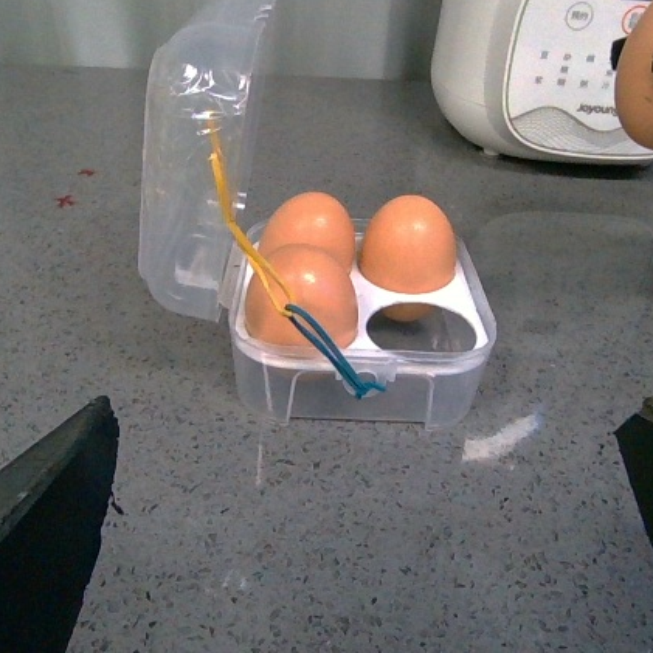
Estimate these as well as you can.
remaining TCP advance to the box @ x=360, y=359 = 10 centimeters
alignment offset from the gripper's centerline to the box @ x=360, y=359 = 1 centimeter to the right, 6 centimeters down
